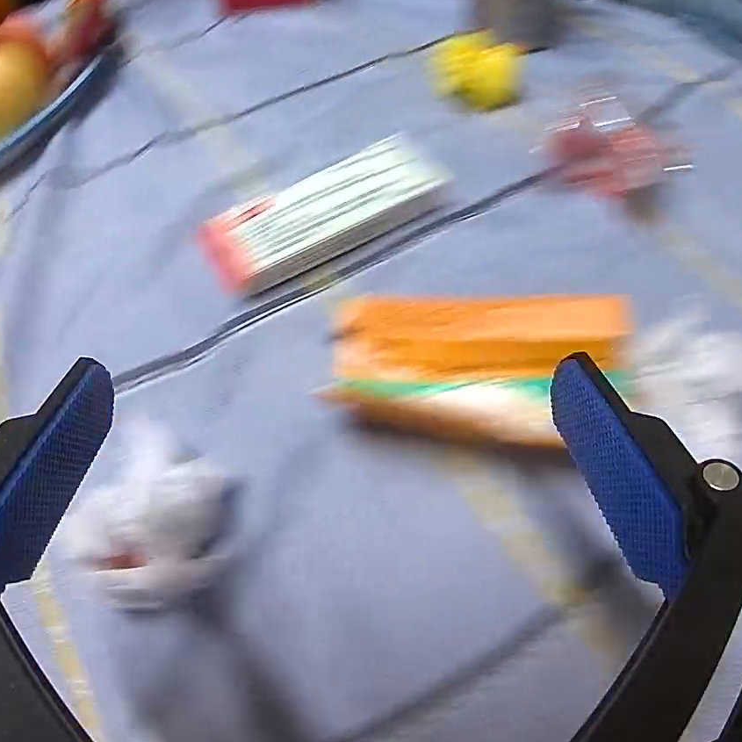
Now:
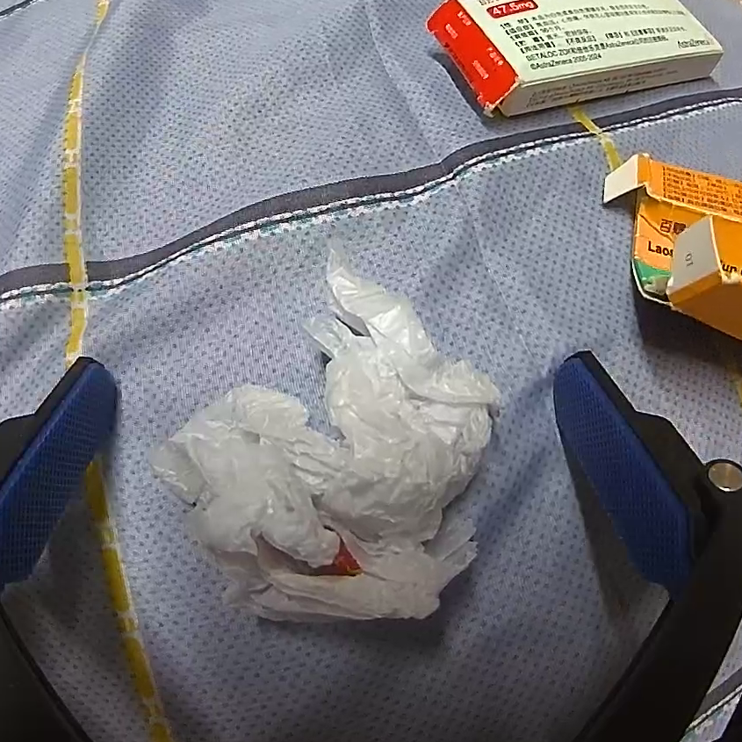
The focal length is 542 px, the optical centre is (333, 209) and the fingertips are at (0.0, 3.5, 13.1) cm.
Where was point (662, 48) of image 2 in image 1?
[377, 205]
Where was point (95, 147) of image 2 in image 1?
[8, 359]
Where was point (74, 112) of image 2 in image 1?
out of view
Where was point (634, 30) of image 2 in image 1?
[355, 197]
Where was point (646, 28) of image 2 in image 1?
[366, 191]
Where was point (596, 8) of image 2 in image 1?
[324, 189]
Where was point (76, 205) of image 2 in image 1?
[2, 403]
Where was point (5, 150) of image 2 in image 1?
out of view
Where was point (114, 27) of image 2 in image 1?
[12, 264]
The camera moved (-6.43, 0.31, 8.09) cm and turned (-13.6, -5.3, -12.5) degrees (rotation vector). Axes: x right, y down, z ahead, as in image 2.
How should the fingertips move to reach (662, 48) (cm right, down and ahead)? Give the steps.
Same point in image 1: (377, 205)
Lens distortion: too large to triangulate
Estimated depth ≈ 15.5 cm
Right of the camera ≈ 11.3 cm
Down from the camera ≈ -5.5 cm
From the fingertips = (right, down, depth) - fingertips = (11.3, -5.5, 15.5) - (0.0, 3.5, 13.1) = (11.3, -9.0, 2.4) cm
Between the fingers? no
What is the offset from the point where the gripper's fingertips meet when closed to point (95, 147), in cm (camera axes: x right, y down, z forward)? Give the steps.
Same point in image 1: (8, 359)
Lens distortion: too large to triangulate
Estimated depth ≈ 14.7 cm
Right of the camera ≈ -7.0 cm
Down from the camera ≈ -1.8 cm
From the fingertips = (right, down, depth) - fingertips = (-7.0, -1.8, 14.7) - (0.0, 3.5, 13.1) = (-7.0, -5.3, 1.6) cm
Between the fingers? no
